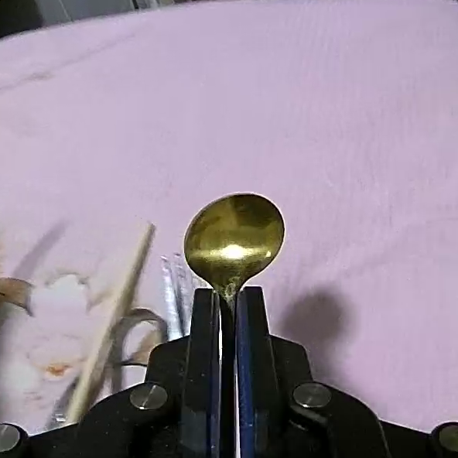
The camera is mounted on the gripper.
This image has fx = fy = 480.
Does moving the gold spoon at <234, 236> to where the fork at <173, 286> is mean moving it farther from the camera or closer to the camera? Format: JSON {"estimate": "farther"}
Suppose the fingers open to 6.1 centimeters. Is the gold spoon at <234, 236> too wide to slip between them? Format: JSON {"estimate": false}
